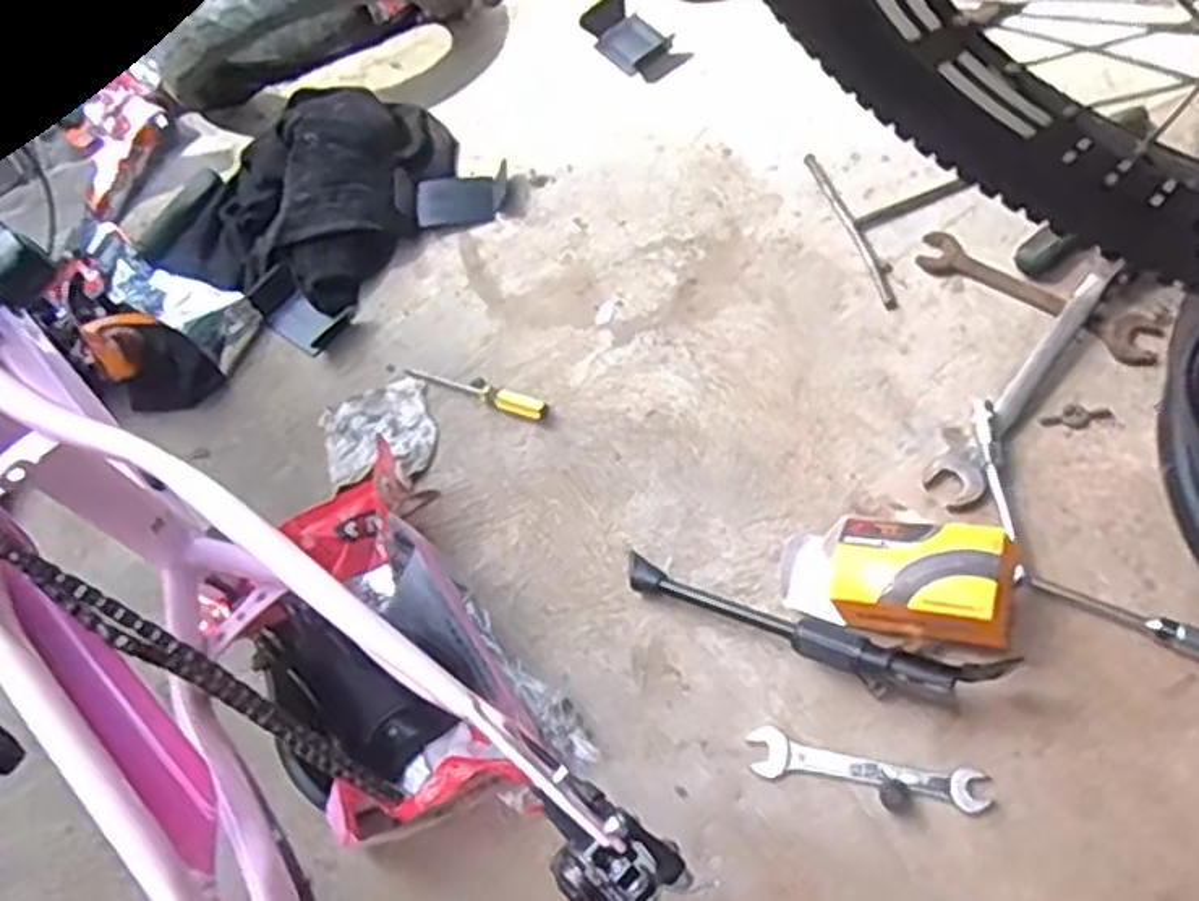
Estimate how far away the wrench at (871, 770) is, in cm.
66.5
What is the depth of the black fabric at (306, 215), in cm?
102.5
